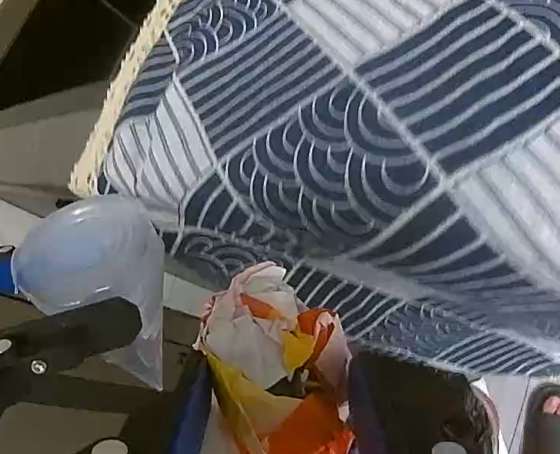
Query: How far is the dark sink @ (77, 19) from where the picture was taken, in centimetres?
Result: 65.5
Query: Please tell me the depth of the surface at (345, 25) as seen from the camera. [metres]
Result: 0.210
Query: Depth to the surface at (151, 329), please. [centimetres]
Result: 16.7
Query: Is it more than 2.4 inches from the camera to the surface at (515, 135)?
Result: Yes
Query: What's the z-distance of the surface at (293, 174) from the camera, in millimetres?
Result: 191
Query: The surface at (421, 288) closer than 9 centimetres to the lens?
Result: No
